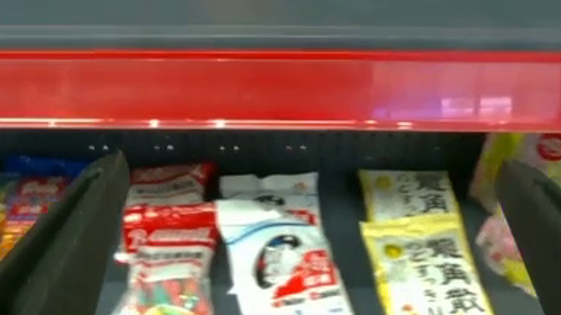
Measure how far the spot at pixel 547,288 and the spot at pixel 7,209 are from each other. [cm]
57.6 cm
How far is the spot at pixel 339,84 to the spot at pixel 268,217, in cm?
approx 29.9 cm
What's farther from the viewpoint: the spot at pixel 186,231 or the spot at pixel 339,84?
My answer is the spot at pixel 186,231.
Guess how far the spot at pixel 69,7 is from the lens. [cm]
It's roughly 23.6 cm from the lens.
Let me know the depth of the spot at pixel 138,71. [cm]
I'd say 21.4 cm.
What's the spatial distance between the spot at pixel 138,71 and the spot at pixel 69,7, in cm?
Best guess: 5.7 cm.
